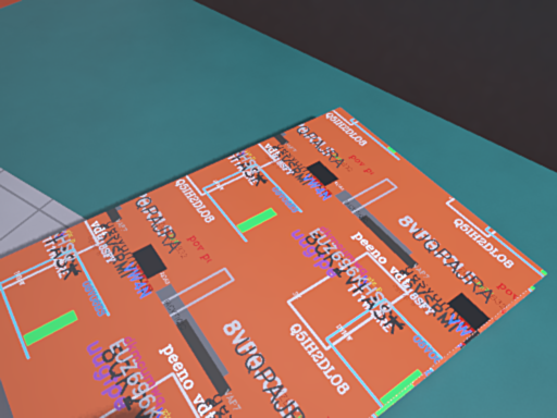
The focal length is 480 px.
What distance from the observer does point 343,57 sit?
44.5 cm

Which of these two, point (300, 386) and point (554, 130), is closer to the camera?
point (300, 386)

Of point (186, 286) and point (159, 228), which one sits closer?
point (186, 286)

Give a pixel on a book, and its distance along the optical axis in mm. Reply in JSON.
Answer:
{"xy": [257, 289], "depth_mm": 210}

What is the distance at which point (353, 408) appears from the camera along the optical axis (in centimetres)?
17.8

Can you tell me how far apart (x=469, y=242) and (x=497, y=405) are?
73mm

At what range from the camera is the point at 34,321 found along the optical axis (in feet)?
0.647

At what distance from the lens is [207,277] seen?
213mm

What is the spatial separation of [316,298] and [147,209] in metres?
0.095

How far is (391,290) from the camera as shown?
212 mm

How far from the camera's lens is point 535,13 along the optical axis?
1.042 feet

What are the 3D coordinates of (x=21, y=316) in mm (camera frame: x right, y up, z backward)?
(-107, -45, -199)

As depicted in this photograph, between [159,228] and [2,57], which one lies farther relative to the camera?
[2,57]

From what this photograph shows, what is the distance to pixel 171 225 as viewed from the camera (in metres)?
0.232

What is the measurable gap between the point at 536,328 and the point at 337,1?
1.022 feet

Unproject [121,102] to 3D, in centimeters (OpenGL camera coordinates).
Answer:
(-10.5, 7.1, -31.9)

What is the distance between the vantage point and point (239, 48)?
36.7 centimetres

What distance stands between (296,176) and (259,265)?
0.060 m
